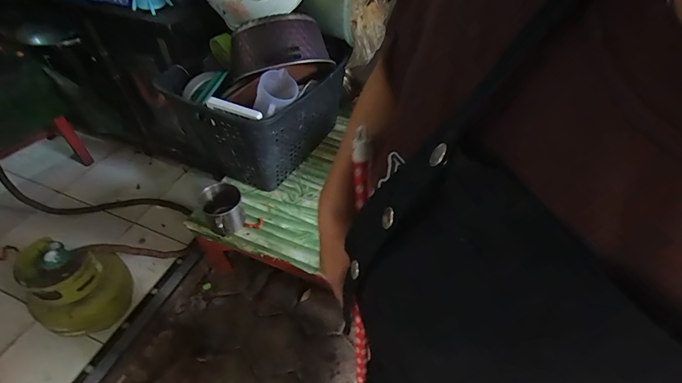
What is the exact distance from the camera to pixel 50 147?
1.53 metres

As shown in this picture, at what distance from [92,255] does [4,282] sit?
0.52m

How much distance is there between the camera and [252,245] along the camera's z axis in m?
1.07

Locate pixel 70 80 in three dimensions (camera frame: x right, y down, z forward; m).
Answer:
(-0.965, -0.396, 1.278)

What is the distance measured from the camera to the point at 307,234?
1099 millimetres

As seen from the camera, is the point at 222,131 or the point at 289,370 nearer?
the point at 222,131

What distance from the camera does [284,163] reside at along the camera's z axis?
3.785 ft

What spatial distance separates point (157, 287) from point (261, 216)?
18.24 inches

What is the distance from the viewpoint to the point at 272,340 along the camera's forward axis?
4.016 feet

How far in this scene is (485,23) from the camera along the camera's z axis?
0.25 metres

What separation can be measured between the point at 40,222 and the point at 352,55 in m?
1.26

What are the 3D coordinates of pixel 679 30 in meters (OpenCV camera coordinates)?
(0.113, -0.054, 0.120)

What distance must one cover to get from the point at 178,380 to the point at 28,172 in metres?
1.09

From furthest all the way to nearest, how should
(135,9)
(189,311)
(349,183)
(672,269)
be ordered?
1. (189,311)
2. (135,9)
3. (349,183)
4. (672,269)

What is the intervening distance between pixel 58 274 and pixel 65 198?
0.64 m

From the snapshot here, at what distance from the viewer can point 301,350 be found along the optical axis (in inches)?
47.74

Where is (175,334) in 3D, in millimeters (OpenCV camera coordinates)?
(-553, 479, 1193)

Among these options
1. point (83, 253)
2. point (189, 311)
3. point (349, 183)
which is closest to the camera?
point (349, 183)

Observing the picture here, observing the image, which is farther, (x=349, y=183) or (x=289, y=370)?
(x=289, y=370)

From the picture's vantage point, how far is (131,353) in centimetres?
112.0

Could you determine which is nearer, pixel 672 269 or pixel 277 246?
pixel 672 269

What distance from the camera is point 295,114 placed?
3.402ft

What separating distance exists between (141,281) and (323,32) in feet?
3.50
